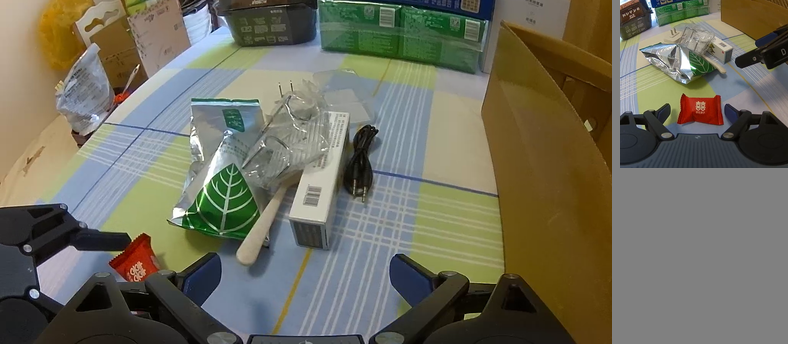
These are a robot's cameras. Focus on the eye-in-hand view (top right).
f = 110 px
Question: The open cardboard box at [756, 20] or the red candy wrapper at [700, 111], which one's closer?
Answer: red candy wrapper

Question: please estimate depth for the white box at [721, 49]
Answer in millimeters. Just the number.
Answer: 207

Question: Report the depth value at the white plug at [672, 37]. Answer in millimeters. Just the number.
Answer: 260

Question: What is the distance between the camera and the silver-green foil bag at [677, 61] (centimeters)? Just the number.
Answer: 19.0

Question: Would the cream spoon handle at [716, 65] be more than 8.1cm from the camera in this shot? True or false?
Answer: true

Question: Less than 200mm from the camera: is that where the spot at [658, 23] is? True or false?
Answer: false

